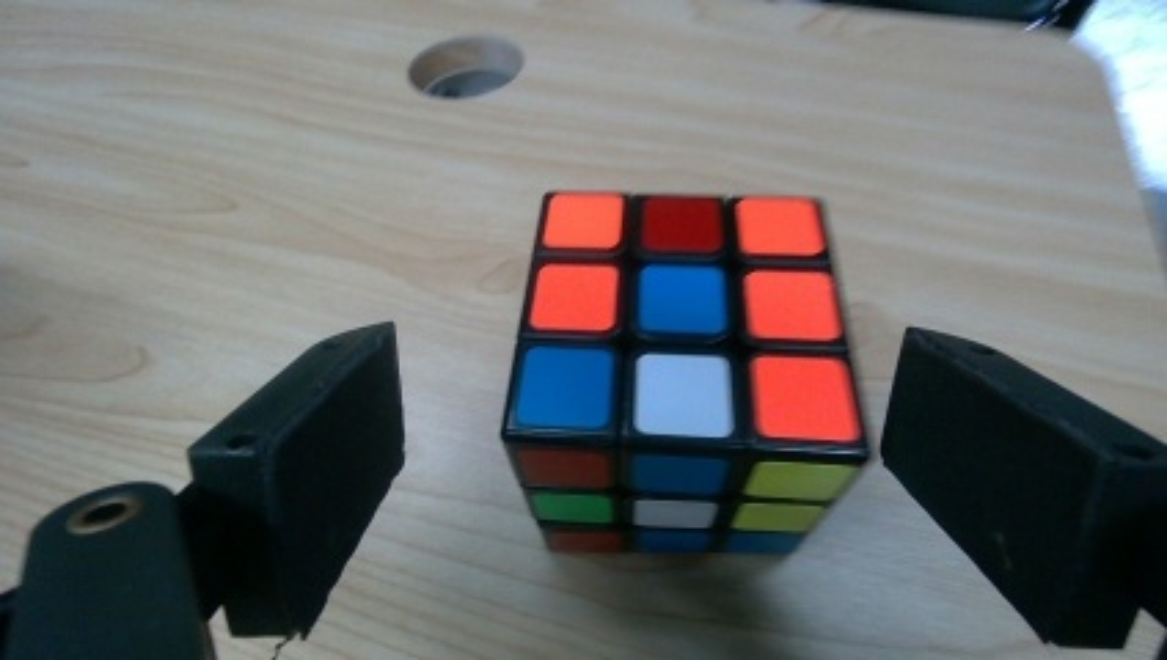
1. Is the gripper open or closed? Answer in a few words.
The gripper is open.
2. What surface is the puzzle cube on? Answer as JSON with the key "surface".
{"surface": "light wood-grain tabletop"}
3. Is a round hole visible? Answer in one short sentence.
Yes, a round hole is visible.
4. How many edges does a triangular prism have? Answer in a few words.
Nine edges.
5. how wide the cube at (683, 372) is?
4.9 cm.
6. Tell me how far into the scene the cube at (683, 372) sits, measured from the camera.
8.0 cm.
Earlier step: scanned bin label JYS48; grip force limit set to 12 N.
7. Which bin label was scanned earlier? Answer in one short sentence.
The bin label scanned earlier was JYS48.
